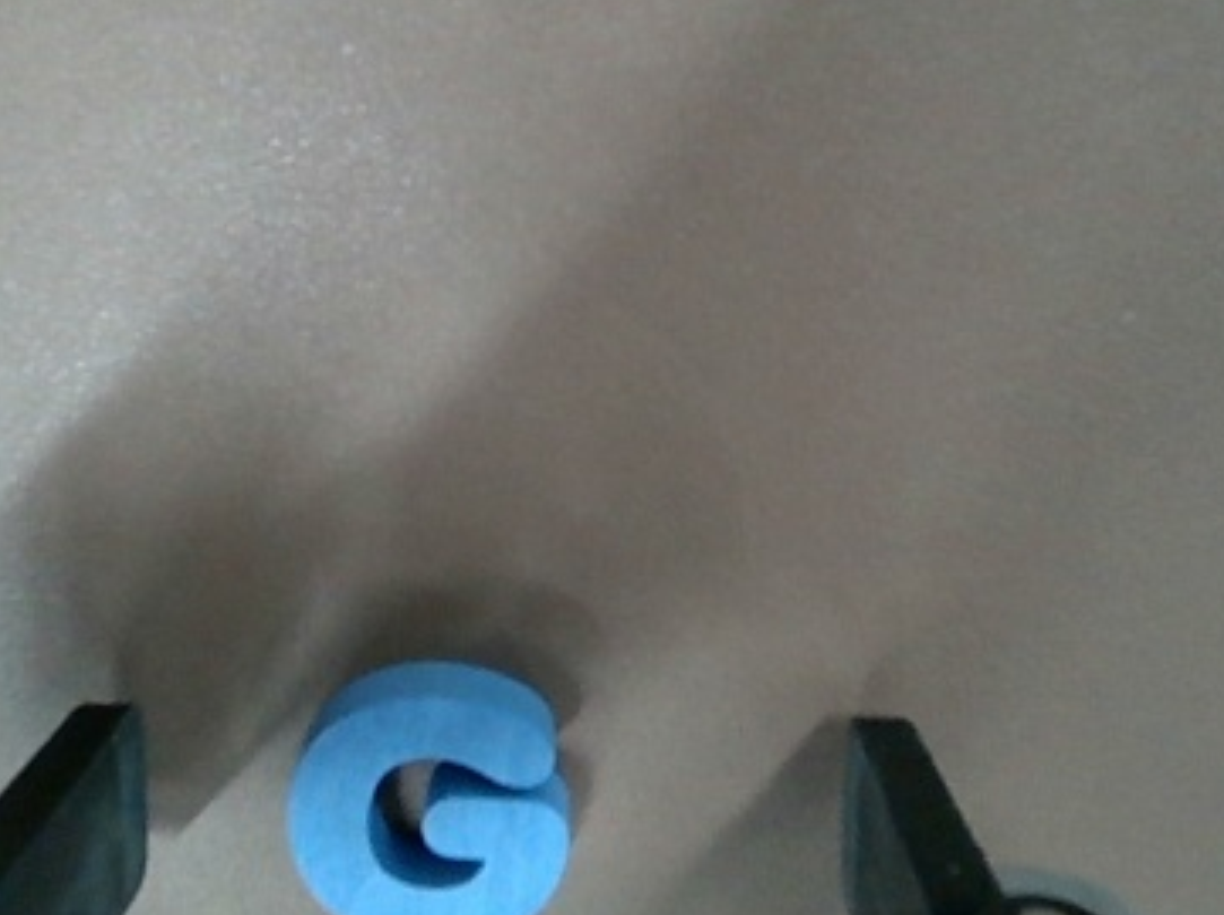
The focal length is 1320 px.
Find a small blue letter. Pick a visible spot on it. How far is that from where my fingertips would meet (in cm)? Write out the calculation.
Where the fingertips would meet: pixel (494, 789), depth ≈ 16.4 cm
Small blue letter: pixel (486, 869), depth ≈ 14.7 cm
Ahead = object depth - fingertip depth = 14.7 - 16.4 = -1.7 cm
Right of the fingertips ≈ 0.0 cm
Down from the fingertips ≈ 0.2 cm
Total distance = √(ahead² + right² + down²) = √((-1.7)² + 0.0² + 0.2²) = 1.7 cm
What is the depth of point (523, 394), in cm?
14.2
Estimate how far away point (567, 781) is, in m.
0.151
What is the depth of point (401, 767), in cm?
15.1
